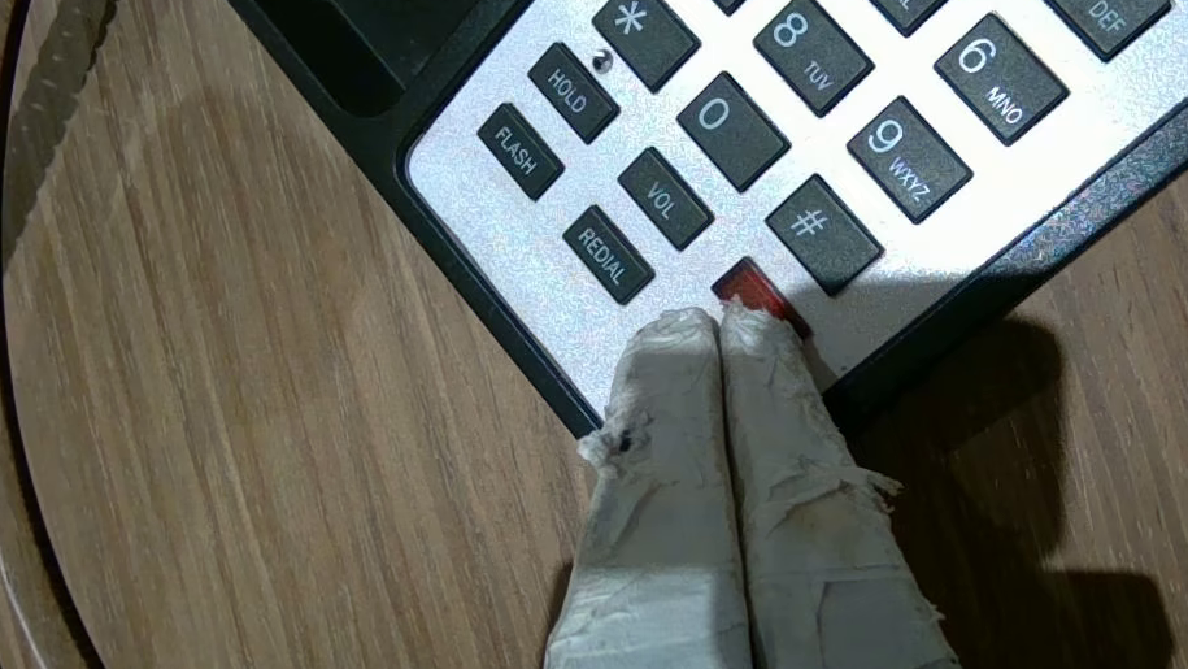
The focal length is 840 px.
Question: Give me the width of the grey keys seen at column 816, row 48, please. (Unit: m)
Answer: 0.010 metres.

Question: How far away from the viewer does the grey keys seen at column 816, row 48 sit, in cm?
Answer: 11.8 centimetres.

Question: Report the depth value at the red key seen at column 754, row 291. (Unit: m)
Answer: 0.126 metres.

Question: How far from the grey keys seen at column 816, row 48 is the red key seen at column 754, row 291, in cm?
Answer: 3.5 centimetres.

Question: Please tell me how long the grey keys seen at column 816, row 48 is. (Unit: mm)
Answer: 15 millimetres.

